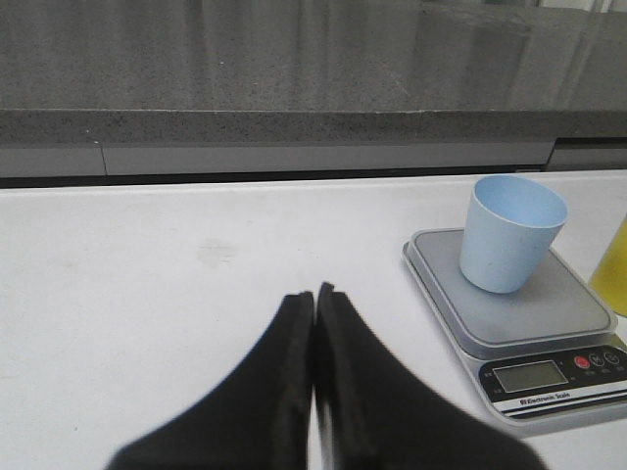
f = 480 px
The direct distance between the yellow seasoning bottle at pixel x=608, y=279 and the light blue cup at pixel x=493, y=247 works out to 16.0 cm.
The estimated depth of the light blue cup from the camera is 38.6 cm.
Measured along its longest side, the light blue cup is about 9.9 cm.
